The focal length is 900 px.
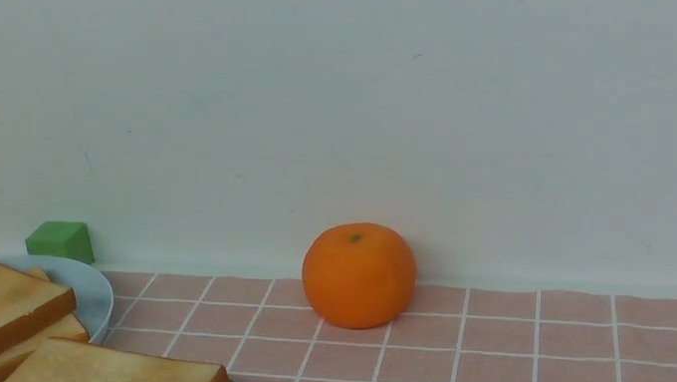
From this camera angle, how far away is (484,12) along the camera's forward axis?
0.564 metres

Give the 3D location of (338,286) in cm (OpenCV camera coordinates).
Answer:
(0.0, 6.2, 58.4)

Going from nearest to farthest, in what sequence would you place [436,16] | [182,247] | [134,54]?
[436,16] → [134,54] → [182,247]

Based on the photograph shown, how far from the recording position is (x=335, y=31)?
588mm

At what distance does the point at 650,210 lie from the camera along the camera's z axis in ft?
1.975

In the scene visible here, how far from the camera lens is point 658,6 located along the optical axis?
0.543 m

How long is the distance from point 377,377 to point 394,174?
14.6 centimetres

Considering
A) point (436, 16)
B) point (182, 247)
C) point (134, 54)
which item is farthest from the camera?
point (182, 247)

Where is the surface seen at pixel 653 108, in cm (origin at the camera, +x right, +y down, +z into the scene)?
(19.4, -5.0, 57.1)

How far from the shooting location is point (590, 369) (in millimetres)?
547

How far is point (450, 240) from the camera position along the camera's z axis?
2.105 feet

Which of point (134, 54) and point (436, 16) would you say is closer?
point (436, 16)

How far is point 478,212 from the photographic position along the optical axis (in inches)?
24.69

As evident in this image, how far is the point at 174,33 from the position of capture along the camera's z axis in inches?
23.98

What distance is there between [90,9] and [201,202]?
155mm

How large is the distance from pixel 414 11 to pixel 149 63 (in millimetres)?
185

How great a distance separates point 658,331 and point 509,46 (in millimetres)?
203

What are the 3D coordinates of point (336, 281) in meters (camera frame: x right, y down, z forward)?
(-0.002, 0.059, 0.584)

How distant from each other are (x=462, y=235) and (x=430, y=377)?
12.4 centimetres

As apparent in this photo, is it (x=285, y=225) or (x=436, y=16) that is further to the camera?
(x=285, y=225)

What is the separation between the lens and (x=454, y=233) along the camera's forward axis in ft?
2.094

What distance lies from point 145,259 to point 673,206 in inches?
15.17
